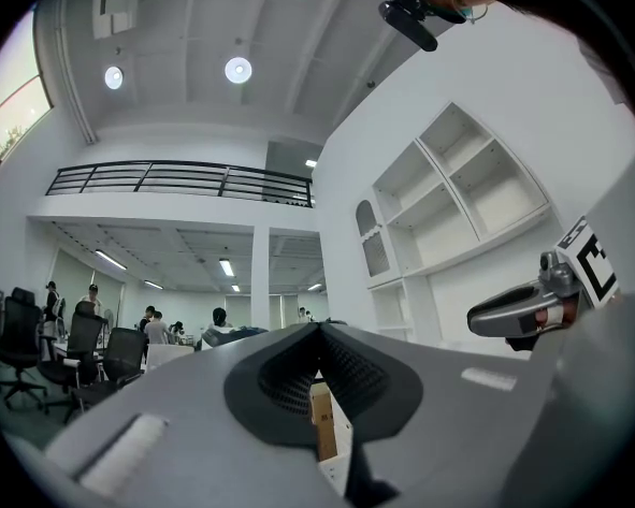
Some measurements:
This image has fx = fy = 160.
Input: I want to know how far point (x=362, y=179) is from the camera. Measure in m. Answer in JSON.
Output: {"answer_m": 1.5}
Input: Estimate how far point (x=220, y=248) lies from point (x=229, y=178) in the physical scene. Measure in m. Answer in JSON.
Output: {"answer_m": 1.4}
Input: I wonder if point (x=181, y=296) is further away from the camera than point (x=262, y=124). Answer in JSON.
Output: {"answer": true}
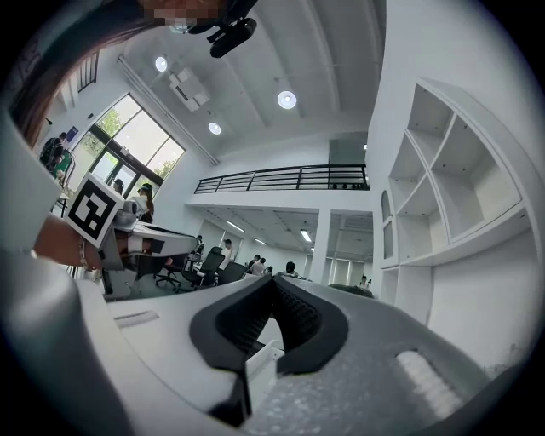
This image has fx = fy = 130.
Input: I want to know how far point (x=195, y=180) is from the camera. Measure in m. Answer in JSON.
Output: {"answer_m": 5.0}
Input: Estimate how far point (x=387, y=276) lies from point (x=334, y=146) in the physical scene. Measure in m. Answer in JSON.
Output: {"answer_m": 4.7}
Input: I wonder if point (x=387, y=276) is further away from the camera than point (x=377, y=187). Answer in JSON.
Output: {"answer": false}
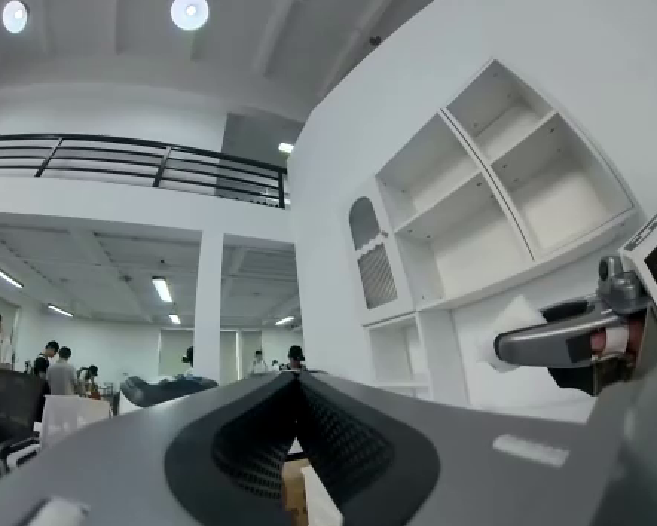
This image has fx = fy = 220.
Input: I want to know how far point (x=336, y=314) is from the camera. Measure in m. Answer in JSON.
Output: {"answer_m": 1.6}
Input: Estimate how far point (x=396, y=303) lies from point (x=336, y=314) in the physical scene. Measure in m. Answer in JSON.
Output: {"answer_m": 0.8}
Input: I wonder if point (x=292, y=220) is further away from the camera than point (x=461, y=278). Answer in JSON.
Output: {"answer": true}
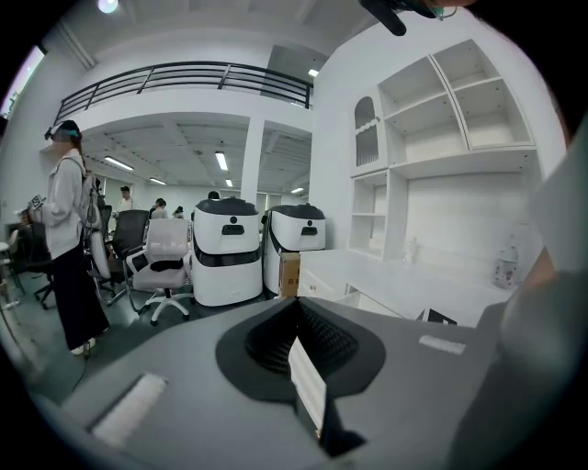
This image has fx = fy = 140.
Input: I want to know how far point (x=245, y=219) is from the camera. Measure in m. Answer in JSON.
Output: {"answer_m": 1.0}
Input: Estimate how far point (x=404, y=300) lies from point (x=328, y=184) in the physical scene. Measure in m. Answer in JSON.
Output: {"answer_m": 1.5}
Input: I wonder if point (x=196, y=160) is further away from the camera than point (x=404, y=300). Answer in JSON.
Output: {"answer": true}
